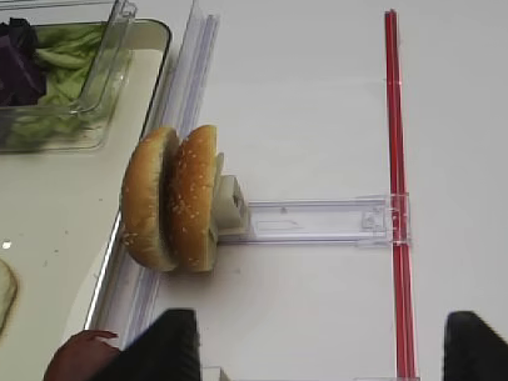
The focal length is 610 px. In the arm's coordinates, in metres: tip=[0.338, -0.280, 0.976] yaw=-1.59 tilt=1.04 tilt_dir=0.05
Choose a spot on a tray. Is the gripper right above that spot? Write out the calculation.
Tray: pixel (39, 210)
Going straight down, the gripper lands: below the picture
Error right in the picture ≈ -0.229 m
Error up in the picture ≈ 0.212 m
Picture right, in the arm's axes = (cos(yaw), sin(yaw)) = (cos(-1.59), sin(-1.59)) = (-0.019, -1.000)
Picture up, in the arm's axes = (-sin(yaw), cos(yaw)) = (1.000, -0.019)
Move = error right × picture right + error up × picture up = -0.229 × (-0.019, -1.000) + 0.212 × (1.000, -0.019) = (0.216, 0.225) m
Goal = tip + move = (0.338, -0.280) + (0.216, 0.225) = (0.554, -0.055) m
Length of the move = √(0.216² + 0.225²) = 0.312 m
Lined up (within 0.02 m)? 0.312 ≥ 0.02, so no
